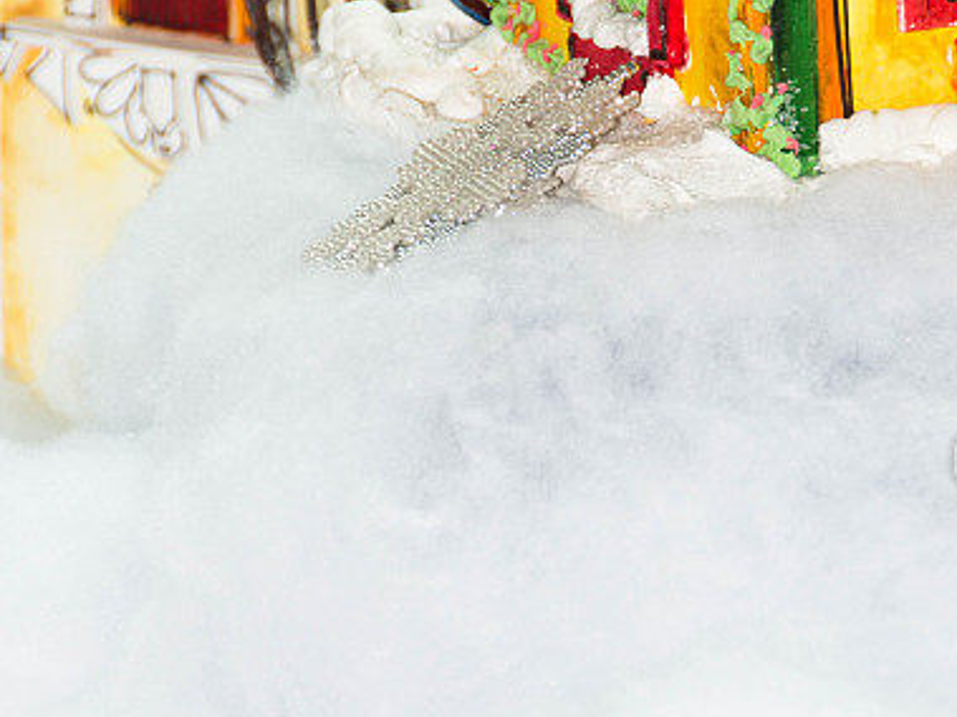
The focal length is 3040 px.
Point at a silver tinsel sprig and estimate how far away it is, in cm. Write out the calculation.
Pixel: (483, 167)
Edge pixels: (311, 261), (632, 69)
Span in the image = √((632 - 311)² + (261 - 69)²) = 374 px
Actual span ≈ 10.7 cm
Distance from the camera = focal length · actual span / span in the image = 3040 · 10.7 / 374 = 87.0 cm
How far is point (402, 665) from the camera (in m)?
0.715
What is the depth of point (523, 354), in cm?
78.1
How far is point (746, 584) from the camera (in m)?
0.718
